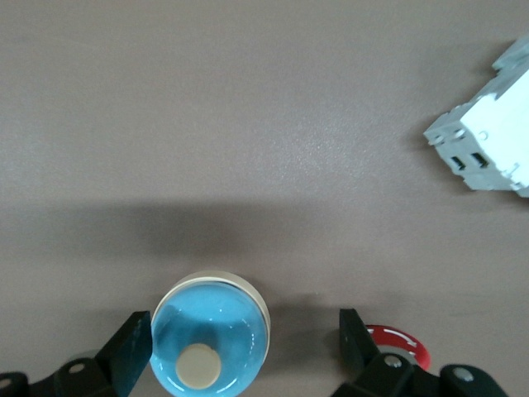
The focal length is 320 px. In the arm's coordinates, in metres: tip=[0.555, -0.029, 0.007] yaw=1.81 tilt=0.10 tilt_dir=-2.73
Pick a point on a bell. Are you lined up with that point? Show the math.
Bell: at (209, 344)
Spot straight below the gripper: (245, 316)
Gap right in the image ≈ -0.015 m
Gap up in the image ≈ -0.005 m
Image right, in the arm's axes = (cos(yaw), sin(yaw)) = (cos(1.81), sin(1.81)) = (-0.237, 0.972)
Image up, in the arm's axes = (-sin(yaw), cos(yaw)) = (-0.972, -0.237)
Move = gap right · image right + gap up · image up = -0.015 · (-0.237, 0.972) + (-0.005) · (-0.972, -0.237) = (0.008, -0.013) m
Goal = tip + move = (0.555, -0.029) + (0.008, -0.013) = (0.563, -0.042) m
Distance to move = √(0.008² + (-0.013)²) = 0.015 m
Lined up (within 0.02 m)? 0.015 < 0.02, so yes
